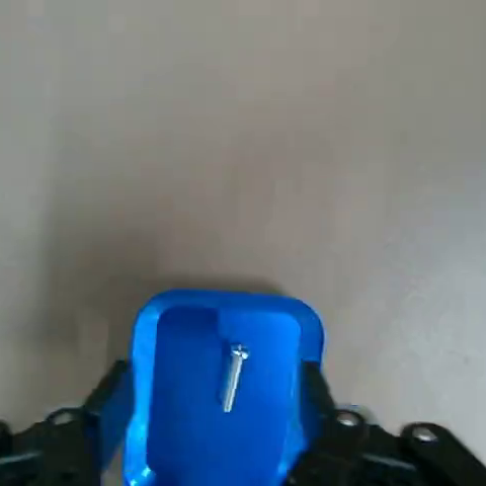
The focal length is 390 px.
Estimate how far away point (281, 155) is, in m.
0.179
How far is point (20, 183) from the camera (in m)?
0.168
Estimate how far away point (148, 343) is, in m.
0.175
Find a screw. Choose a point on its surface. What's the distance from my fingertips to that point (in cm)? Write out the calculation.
Where the fingertips would meet: pixel (218, 376), depth ~ 15.6 cm
Screw: pixel (239, 351), depth ~ 18.1 cm
Forward = object depth - fingertip depth = 18.1 - 15.6 = 2.5 cm
Right of the fingertips ~ 0.8 cm
Down from the fingertips ~ -0.3 cm
Straight-line distance = sqrt(forward**2 + right**2 + down**2) = sqrt(2.5**2 + 0.8**2 + (-0.3)**2) = 2.6 cm
